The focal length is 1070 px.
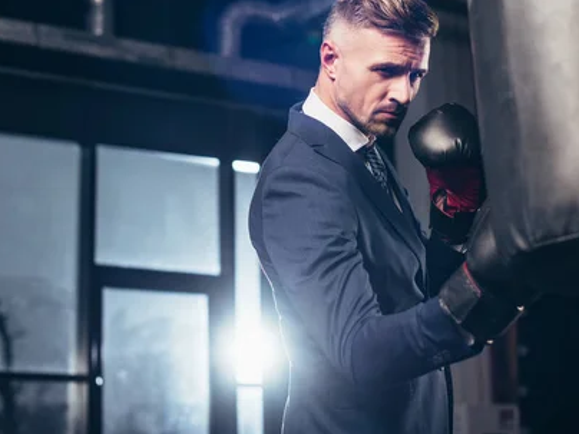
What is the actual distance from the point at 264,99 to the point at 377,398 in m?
4.39

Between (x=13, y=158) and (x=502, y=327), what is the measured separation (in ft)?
13.5

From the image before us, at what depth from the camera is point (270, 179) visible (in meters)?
1.62

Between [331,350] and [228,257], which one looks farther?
[228,257]

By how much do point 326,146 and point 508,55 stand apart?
34 centimetres

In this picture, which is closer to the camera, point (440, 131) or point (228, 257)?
point (440, 131)

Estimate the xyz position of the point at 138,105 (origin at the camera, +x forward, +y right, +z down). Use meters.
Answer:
(5.60, -0.80, -0.59)

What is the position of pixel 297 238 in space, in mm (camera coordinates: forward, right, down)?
(1514, 11, 30)

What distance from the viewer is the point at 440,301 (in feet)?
4.58

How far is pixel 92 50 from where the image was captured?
516cm

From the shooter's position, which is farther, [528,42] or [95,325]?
[95,325]

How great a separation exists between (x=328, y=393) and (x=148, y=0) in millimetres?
4420

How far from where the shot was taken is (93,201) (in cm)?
527

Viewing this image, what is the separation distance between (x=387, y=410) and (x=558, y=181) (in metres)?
0.47

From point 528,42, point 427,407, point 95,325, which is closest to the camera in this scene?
point 528,42

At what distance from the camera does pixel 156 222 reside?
543cm

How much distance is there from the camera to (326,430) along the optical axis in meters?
1.57

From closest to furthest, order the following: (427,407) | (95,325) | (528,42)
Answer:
(528,42) < (427,407) < (95,325)

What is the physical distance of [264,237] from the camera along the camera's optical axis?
1.61 meters

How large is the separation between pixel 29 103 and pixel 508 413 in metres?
2.93

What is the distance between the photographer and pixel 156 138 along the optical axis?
558 centimetres

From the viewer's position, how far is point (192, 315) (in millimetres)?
5497

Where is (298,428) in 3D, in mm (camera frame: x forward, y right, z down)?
(1611, 14, 318)
